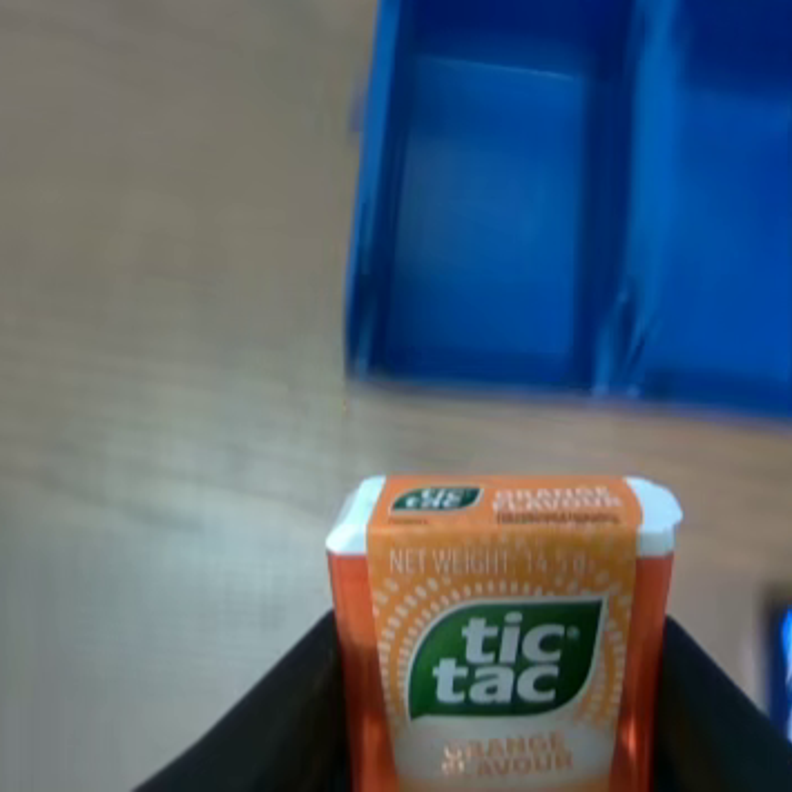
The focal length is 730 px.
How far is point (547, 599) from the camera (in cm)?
7.1
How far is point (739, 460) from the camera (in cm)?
31.1
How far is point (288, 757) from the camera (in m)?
0.070
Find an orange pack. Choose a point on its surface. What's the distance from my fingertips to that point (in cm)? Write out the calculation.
Where the fingertips would meet: at (488, 660), depth: about 9.6 cm
Orange pack: at (498, 572), depth: about 7.1 cm
Ahead = object depth - fingertip depth = 7.1 - 9.6 = -2.5 cm
Right of the fingertips: about 0.1 cm
Down from the fingertips: about -1.8 cm
Distance = sqrt(ahead^2 + right^2 + down^2) = sqrt((-2.5)^2 + 0.1^2 + (-1.8)^2) = 3.1 cm
